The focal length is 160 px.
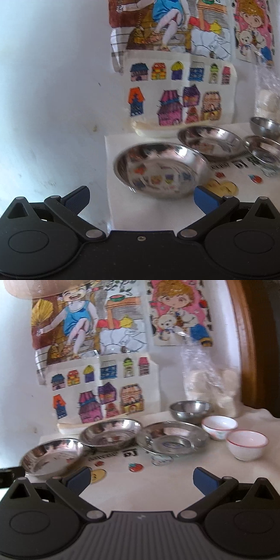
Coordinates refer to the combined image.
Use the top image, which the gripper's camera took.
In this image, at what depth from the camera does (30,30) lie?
0.280 metres

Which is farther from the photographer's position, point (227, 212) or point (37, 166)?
point (37, 166)

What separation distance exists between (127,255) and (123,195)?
20.3cm

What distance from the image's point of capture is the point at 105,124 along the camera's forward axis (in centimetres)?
43.5

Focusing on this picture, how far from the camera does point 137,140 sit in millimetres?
411

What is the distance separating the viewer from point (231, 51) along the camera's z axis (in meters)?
0.404

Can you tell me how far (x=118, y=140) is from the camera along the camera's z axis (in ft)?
1.352

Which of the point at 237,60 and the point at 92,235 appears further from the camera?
the point at 237,60

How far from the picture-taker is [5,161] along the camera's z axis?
406 millimetres

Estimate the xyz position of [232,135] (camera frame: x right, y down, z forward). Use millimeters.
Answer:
(239, -16, 368)

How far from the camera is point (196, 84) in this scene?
1.422 feet

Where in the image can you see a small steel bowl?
(266, 126)

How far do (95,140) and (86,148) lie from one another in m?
0.040

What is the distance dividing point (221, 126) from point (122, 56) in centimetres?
36.4

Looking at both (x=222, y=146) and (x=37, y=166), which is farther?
(x=37, y=166)

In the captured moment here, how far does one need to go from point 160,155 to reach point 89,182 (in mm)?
296

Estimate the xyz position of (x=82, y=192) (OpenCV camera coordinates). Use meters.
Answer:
(-0.045, 0.040, 0.115)

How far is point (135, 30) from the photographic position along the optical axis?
0.344 meters
